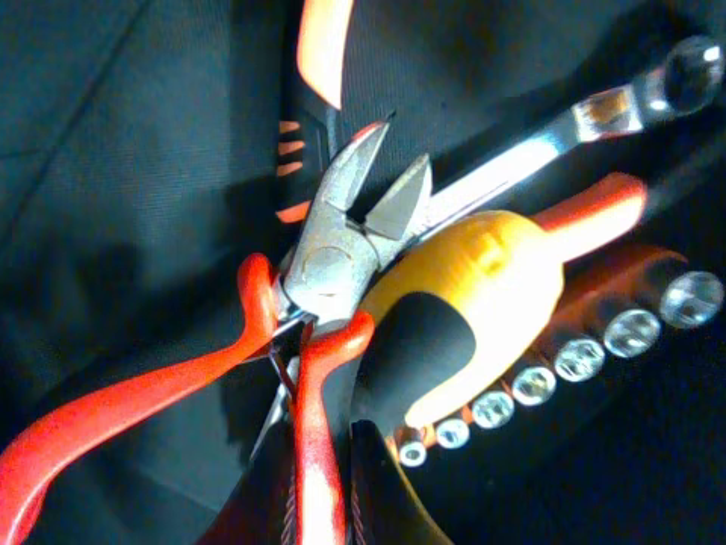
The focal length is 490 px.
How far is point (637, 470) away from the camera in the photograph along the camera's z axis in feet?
0.475

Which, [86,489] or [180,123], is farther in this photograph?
[86,489]

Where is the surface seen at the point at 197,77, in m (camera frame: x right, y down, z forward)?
(-0.040, -0.047, 0.115)

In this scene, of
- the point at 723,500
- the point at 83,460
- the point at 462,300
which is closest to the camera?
the point at 462,300

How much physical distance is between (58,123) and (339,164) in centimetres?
7.1

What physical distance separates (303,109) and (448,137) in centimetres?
3.9

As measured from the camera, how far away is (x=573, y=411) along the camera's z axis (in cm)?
16.2

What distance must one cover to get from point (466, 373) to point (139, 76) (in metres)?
0.103

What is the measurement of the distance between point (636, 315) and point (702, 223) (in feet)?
0.109

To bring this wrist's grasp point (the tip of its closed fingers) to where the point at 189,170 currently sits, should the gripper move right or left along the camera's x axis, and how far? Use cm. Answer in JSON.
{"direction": "left", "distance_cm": 3.7}

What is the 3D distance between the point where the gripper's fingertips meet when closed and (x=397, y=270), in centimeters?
4.2

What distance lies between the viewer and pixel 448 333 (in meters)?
0.106

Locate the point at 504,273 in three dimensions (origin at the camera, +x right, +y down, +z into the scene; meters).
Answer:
(0.030, 0.000, 0.106)

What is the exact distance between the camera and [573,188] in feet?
0.439

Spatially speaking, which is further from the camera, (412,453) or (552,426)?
(552,426)

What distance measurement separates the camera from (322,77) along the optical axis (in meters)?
0.107

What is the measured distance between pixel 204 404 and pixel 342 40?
11.0cm

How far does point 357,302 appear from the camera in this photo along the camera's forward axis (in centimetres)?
11.2

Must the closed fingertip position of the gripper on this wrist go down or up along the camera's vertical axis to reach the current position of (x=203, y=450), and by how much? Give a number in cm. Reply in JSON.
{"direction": "down", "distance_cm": 2.4}

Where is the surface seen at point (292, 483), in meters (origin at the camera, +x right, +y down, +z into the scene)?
(-0.011, 0.034, 0.077)

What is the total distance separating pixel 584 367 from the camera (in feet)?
0.447

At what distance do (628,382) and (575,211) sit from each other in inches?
2.69

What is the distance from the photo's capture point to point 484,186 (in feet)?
0.412

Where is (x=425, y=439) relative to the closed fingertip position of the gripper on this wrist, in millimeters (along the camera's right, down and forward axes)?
(25, 13, 44)

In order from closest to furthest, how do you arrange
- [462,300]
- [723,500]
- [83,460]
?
1. [462,300]
2. [723,500]
3. [83,460]

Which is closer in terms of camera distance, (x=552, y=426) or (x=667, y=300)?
(x=667, y=300)

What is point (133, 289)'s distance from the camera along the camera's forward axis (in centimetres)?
13.3
